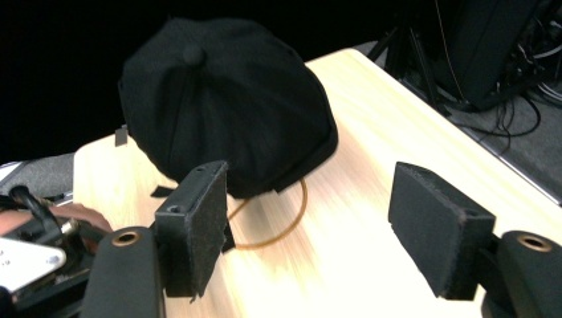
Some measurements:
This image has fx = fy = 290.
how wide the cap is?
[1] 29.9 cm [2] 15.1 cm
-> 2
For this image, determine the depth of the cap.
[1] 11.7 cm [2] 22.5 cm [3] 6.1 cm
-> 2
